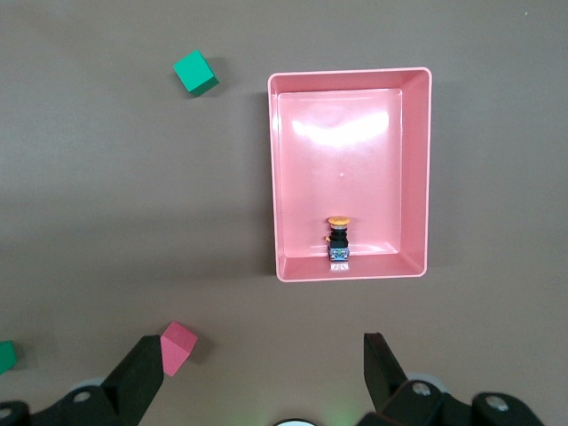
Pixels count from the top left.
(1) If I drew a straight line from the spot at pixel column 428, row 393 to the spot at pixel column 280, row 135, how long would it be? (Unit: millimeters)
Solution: roughly 548 mm
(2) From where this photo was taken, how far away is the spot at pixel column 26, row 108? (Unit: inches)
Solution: About 23.9 in.
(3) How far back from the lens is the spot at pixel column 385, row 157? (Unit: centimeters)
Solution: Close to 61.5 cm.
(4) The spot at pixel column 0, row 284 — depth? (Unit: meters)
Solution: Somewhere near 0.667 m.
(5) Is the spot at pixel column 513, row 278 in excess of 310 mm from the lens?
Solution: yes
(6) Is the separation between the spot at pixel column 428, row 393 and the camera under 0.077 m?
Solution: no
